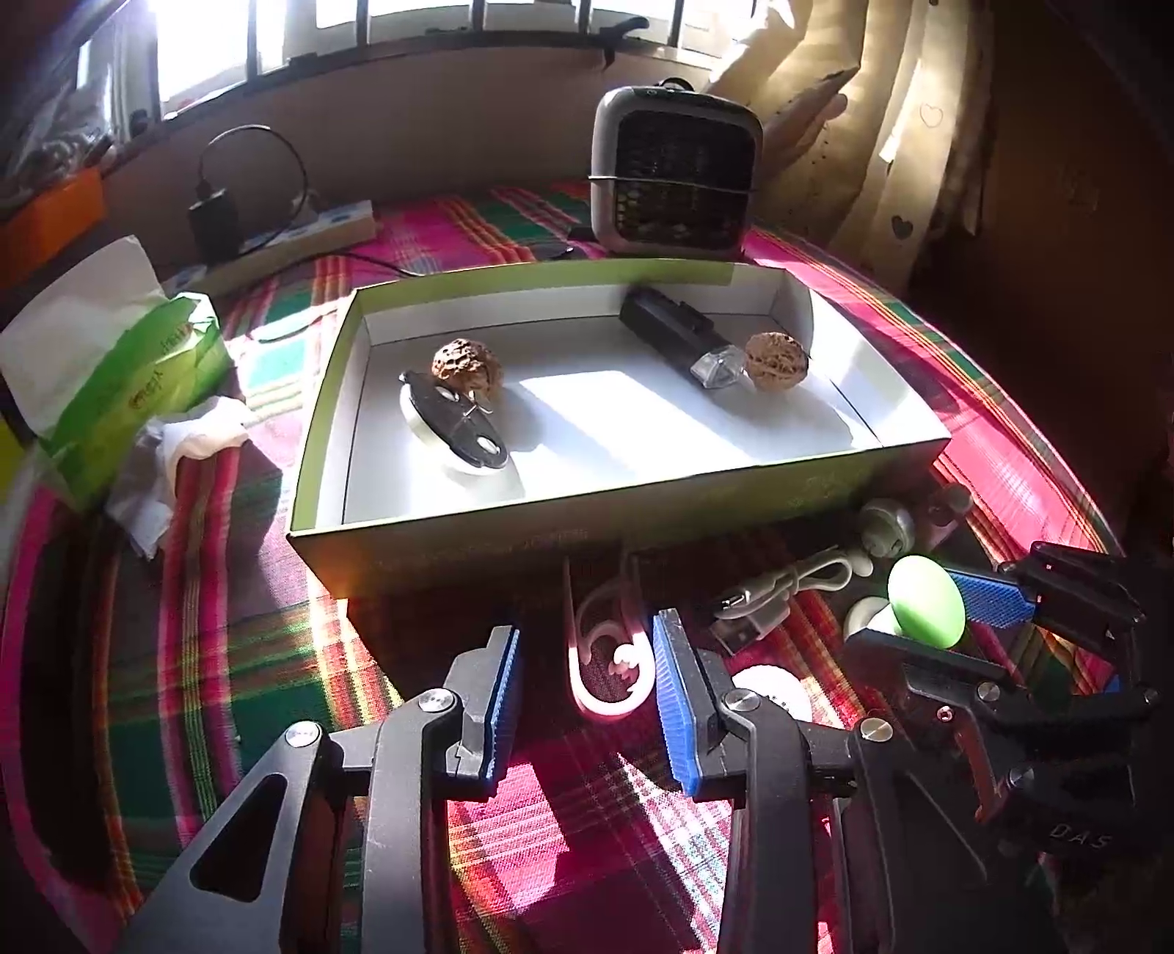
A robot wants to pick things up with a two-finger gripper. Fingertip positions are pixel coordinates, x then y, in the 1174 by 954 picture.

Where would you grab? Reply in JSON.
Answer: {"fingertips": [[414, 506], [502, 360]]}

